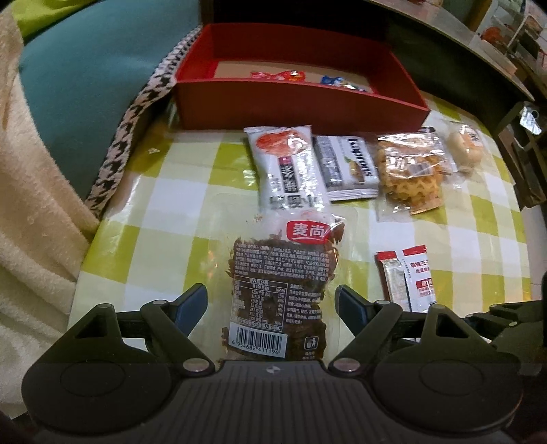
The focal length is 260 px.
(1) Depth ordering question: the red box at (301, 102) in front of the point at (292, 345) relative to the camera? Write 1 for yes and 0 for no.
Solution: 0
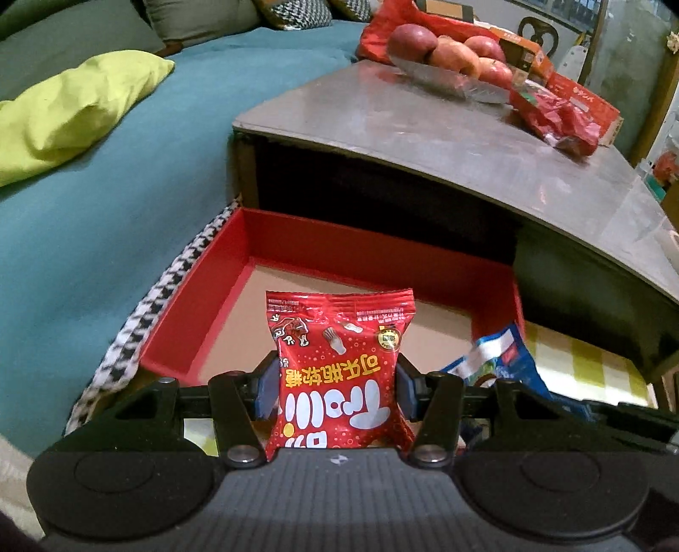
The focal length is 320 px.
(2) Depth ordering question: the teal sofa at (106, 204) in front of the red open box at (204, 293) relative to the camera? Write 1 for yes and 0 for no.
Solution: 1
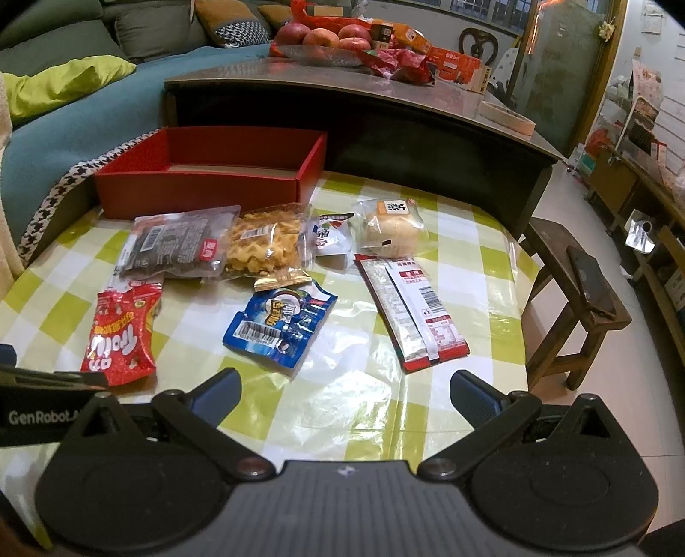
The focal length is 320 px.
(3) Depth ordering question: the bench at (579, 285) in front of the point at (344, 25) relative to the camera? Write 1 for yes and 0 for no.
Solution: 1
